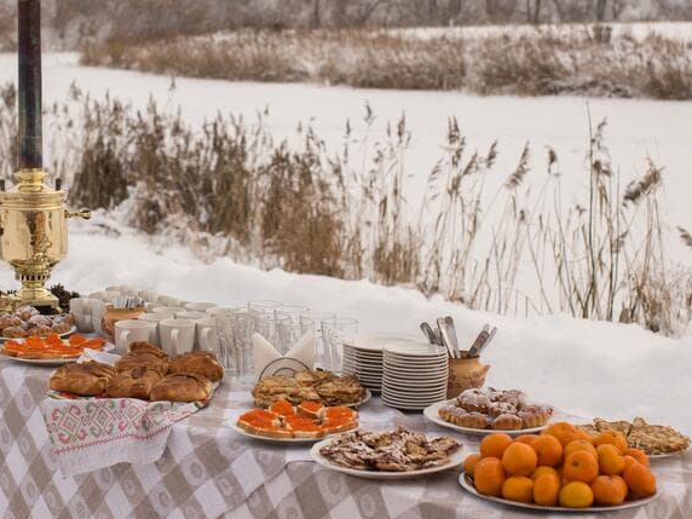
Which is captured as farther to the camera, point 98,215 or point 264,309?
point 98,215

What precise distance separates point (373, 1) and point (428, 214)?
4769 centimetres

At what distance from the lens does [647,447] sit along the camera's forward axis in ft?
9.64

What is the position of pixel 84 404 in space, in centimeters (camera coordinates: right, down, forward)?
(-67, 37, 327)

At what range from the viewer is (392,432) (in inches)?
116

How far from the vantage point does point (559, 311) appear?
751cm

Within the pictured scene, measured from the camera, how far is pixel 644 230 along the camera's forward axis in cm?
965

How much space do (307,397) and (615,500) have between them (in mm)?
920

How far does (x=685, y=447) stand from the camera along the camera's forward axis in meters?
2.99

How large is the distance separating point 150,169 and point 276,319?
733 cm

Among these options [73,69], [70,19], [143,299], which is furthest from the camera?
[70,19]

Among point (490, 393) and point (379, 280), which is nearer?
point (490, 393)

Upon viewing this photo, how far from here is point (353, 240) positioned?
820cm

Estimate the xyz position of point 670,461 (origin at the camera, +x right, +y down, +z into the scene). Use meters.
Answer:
(0.73, 0.45, 2.96)

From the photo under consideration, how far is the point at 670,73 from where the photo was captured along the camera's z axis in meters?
19.4

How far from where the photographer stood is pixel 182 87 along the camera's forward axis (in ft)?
72.9

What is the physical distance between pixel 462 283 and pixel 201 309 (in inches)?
141

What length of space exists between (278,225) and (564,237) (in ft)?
7.08

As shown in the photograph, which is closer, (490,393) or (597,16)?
(490,393)

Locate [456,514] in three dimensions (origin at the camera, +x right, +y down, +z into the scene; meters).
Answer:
(0.22, 0.51, 2.61)

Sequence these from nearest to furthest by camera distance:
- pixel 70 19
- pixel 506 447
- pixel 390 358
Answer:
pixel 506 447
pixel 390 358
pixel 70 19

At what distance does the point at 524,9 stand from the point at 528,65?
135 ft

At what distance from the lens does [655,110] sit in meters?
18.1
